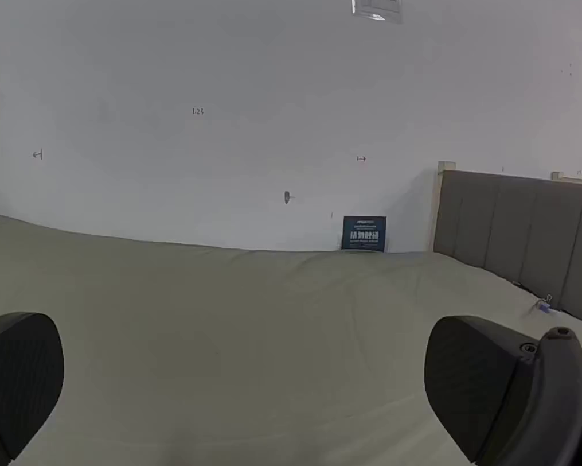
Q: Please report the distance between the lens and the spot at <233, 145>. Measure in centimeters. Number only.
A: 108.0
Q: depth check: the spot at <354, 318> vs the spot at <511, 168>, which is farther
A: spot at <511, 168>
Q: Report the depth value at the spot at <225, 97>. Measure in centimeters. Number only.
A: 103.3
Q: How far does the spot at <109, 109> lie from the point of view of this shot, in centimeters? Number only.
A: 96.7
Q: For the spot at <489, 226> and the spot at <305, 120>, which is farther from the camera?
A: spot at <305, 120>
